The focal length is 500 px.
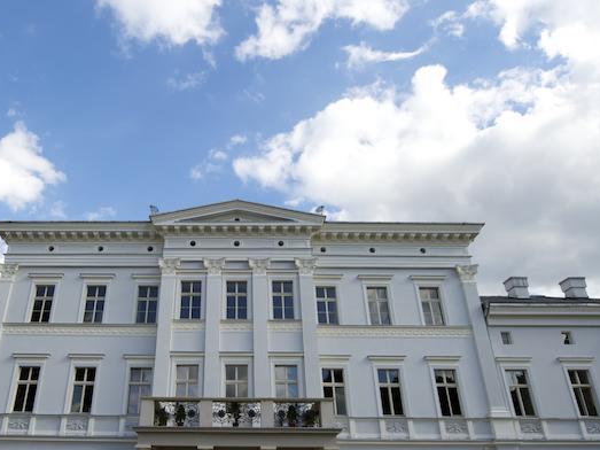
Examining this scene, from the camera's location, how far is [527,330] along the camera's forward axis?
2231cm

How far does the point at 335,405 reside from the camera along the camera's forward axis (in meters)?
19.4

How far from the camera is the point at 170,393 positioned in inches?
733

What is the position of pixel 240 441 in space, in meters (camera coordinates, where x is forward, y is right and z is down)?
(16.10, -2.06, 7.25)

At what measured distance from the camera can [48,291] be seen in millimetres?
20610

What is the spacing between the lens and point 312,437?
16.5 metres

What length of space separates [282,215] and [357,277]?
4.26m

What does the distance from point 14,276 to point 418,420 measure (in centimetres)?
1790

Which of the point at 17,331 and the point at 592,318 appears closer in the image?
the point at 17,331

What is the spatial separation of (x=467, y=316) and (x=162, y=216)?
45.3 ft

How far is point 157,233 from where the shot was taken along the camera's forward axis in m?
22.0

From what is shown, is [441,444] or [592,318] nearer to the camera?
[441,444]

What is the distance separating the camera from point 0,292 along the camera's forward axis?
19864 mm

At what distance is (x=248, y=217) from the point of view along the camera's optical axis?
22.5m

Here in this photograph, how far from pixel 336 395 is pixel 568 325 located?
10.4 m

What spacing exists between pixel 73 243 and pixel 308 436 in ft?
43.5

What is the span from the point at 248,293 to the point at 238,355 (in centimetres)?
279

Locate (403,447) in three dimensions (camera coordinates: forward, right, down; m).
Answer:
(19.03, 3.76, 8.42)

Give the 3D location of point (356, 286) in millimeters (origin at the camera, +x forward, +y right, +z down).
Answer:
(22228, 2275, 2734)

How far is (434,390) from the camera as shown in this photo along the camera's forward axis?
20312 millimetres
